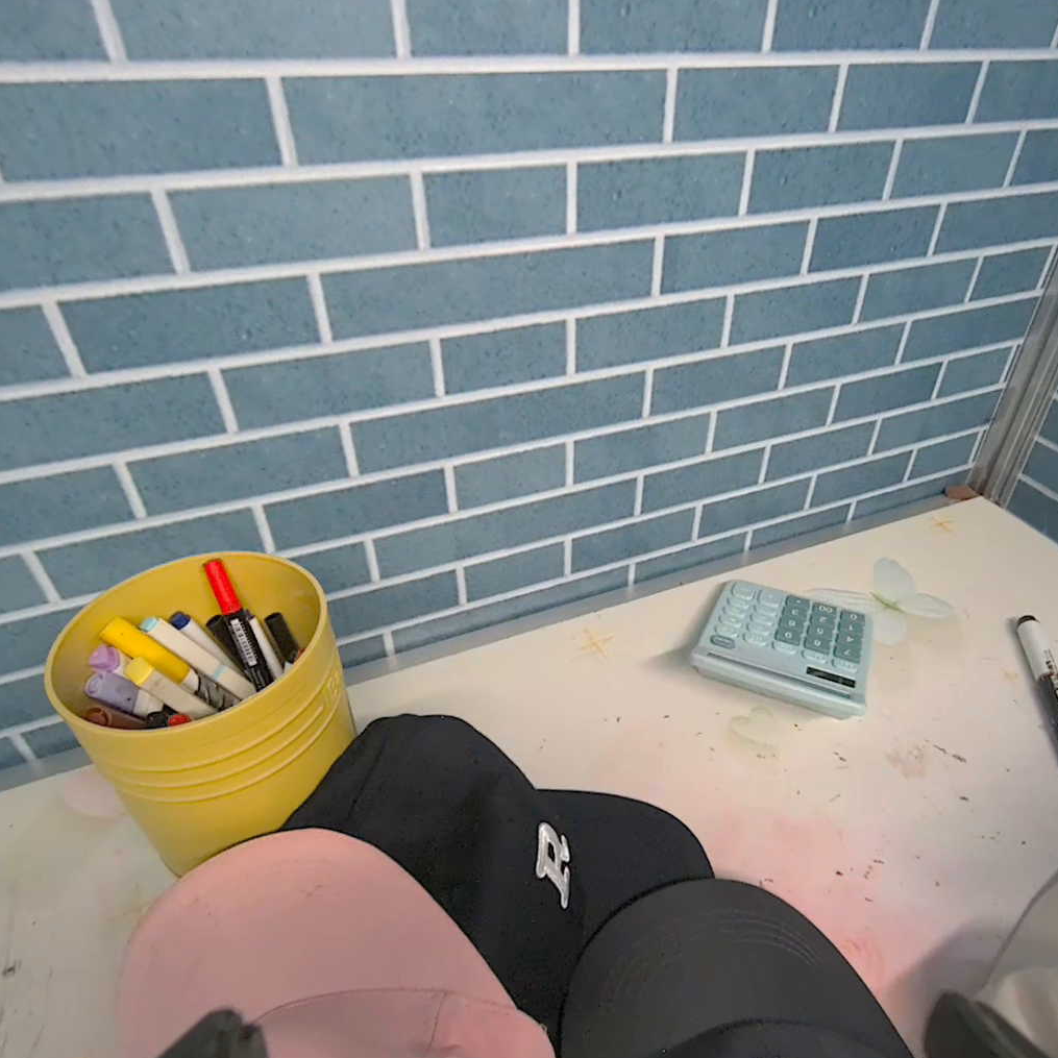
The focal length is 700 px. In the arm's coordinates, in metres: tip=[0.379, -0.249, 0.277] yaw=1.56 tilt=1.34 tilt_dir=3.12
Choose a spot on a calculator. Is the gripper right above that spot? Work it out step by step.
Calculator: at (785, 644)
Going straight down, the gripper lands: below the picture
Error right in the picture ≈ 0.152 m
Error up in the picture ≈ 0.343 m
Picture right, in the arm's axes = (cos(yaw), sin(yaw)) = (cos(1.56), sin(1.56)) = (0.011, 1.000)
Picture up, in the arm's axes = (-sin(yaw), cos(yaw)) = (-1.000, 0.011)
Move = error right × picture right + error up × picture up = 0.152 × (0.011, 1.000) + 0.343 × (-1.000, 0.011) = (-0.341, 0.156) m
Target = tip + move = (0.379, -0.249) + (-0.341, 0.156) = (0.038, -0.093) m
Length of the move = √((-0.341)² + 0.156²) = 0.375 m
Lined up (within 0.02 m)? 0.375 ≥ 0.02, so no
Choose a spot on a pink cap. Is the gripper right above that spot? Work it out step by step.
Pink cap: at (298, 931)
Going straight down, the gripper lands: below the picture
Error right in the picture ≈ -0.109 m
Error up in the picture ≈ 0.099 m
Picture right, in the arm's axes = (cos(yaw), sin(yaw)) = (cos(1.56), sin(1.56)) = (0.011, 1.000)
Picture up, in the arm's axes = (-sin(yaw), cos(yaw)) = (-1.000, 0.011)
Move = error right × picture right + error up × picture up = -0.109 × (0.011, 1.000) + 0.099 × (-1.000, 0.011) = (-0.100, -0.108) m
Target = tip + move = (0.379, -0.249) + (-0.100, -0.108) = (0.279, -0.357) m
Length of the move = √((-0.100)² + (-0.108)²) = 0.147 m
Lined up (within 0.02 m)? 0.147 ≥ 0.02, so no
